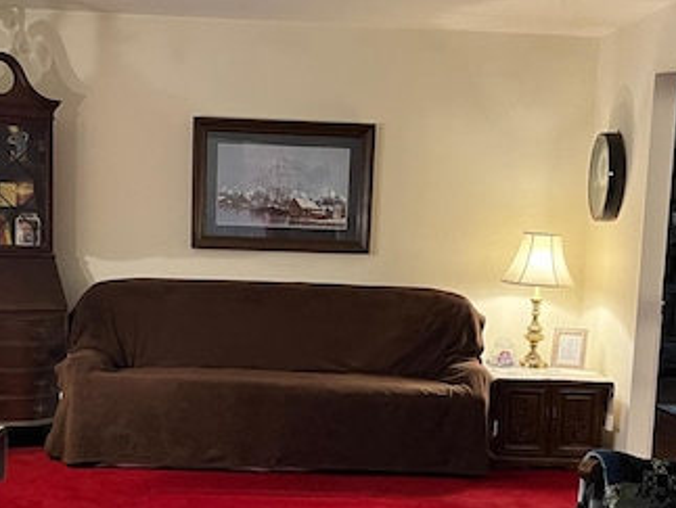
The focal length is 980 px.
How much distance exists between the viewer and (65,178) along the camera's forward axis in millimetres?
5373

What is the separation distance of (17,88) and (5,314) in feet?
3.81

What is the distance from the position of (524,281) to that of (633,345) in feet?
2.21

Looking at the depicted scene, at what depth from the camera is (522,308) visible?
5.61m

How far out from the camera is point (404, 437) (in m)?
4.70

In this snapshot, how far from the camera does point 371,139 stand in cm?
549

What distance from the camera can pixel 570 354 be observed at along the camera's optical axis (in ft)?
17.5

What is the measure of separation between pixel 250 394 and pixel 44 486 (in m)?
1.04

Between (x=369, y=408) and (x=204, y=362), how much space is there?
38.8 inches

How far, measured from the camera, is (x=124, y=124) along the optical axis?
541 cm

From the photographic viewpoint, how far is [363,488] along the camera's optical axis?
4515 millimetres

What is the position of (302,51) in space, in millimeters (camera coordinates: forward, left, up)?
(5483, 199, 1112)

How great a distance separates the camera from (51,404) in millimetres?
4925

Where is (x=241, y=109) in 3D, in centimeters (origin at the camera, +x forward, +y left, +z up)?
(546, 53, 79)

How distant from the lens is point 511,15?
510 centimetres

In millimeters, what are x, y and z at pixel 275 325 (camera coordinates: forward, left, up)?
(5258, 340, -388)

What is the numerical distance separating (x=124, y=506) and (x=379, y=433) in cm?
131

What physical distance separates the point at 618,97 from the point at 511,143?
2.04 feet
